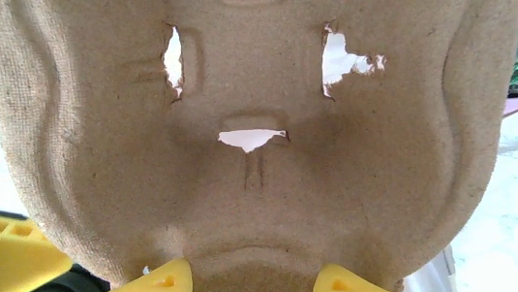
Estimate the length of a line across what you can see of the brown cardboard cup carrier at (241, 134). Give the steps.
True size ≈ 10.0 cm
Endpoints: (1, 134), (498, 134)
Apparent size = 498 - 1 = 497 px
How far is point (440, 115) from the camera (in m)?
0.080
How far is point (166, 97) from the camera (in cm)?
11.0
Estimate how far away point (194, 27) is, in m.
0.108
